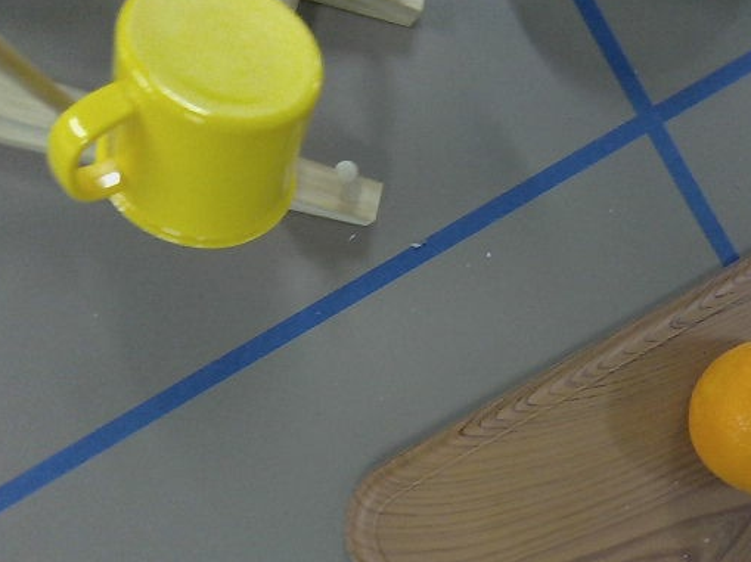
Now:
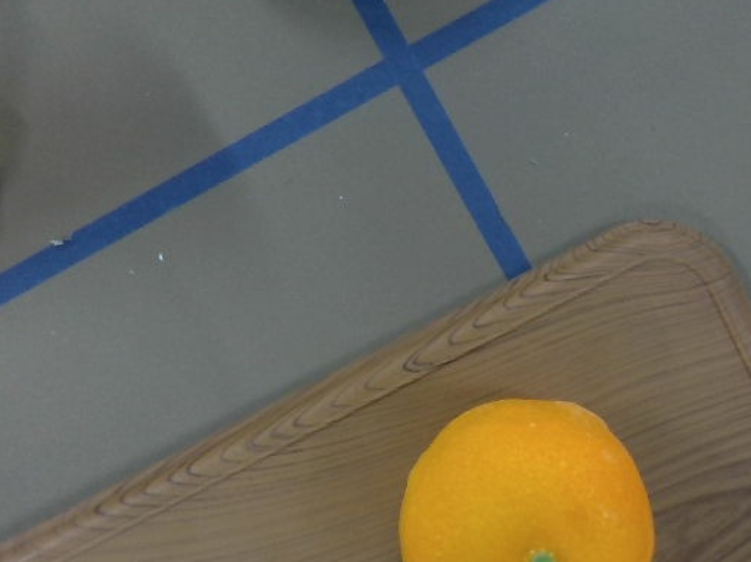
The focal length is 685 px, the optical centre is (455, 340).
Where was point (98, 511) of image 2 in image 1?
[462, 433]
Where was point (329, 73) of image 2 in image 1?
[600, 125]
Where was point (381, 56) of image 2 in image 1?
[635, 114]
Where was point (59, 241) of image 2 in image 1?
[417, 244]
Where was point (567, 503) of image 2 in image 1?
out of view
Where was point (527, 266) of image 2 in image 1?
[736, 256]
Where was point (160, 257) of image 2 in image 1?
[488, 254]
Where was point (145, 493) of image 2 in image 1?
[497, 419]
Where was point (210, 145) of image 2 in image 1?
[521, 175]
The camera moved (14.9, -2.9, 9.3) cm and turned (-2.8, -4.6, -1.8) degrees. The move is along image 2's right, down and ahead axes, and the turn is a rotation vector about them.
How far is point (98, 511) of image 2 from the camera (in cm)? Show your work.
Same point in image 1: (462, 433)
Lens distortion: small
With the camera's turn undone = (462, 433) rotated by (2.8, 4.6, 1.8) degrees = (515, 400)
Parallax in x = 515 - 98 = 417 px
Pixels from centre = 515 - 455 = 60 px
Depth = (focal length × move right - pixels from centre × move ahead) / parallax = (685 × 14.9 - 60 × 9.3) / 417 = (10206.5 - 558) / 417 = 9648.5 / 417 = 23.1 cm
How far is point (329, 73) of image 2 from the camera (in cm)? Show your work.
Same point in image 1: (600, 125)
Lens distortion: small
With the camera's turn undone = (600, 125) rotated by (2.8, 4.6, 1.8) degrees = (669, 88)
Parallax in x = 669 - 329 = 340 px
Pixels from centre = 669 - 455 = 214 px
Depth = (focal length × move right - pixels from centre × move ahead) / parallax = (685 × 14.9 - 214 × 9.3) / 340 = (10206.5 - 1990.2) / 340 = 8216.3 / 340 = 24.2 cm
